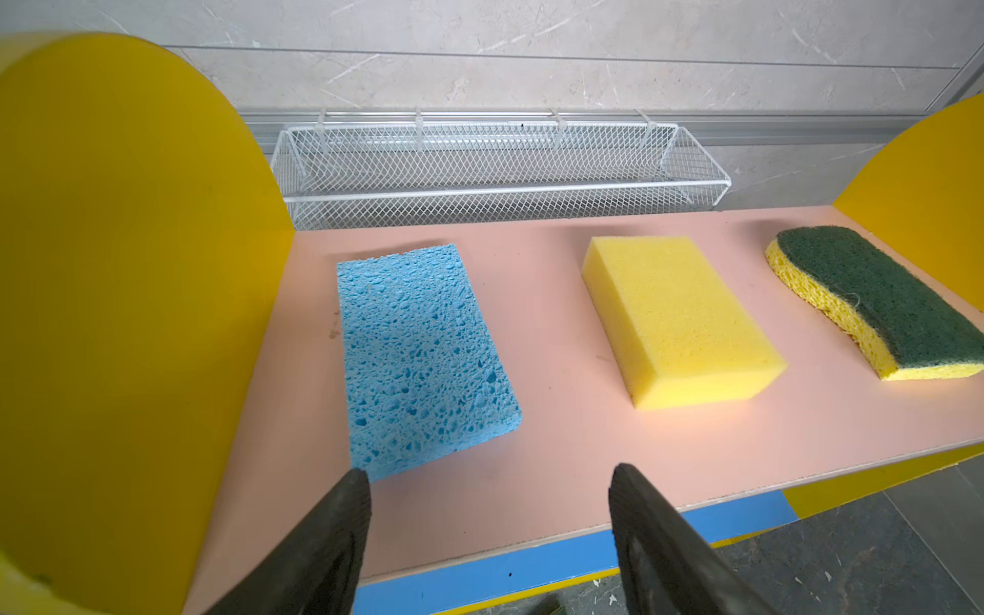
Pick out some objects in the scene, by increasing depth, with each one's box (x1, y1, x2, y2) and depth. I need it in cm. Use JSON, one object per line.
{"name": "blue sponge", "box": [337, 244, 521, 481], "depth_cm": 16.3}
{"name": "yellow sponge", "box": [582, 237, 786, 409], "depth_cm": 17.3}

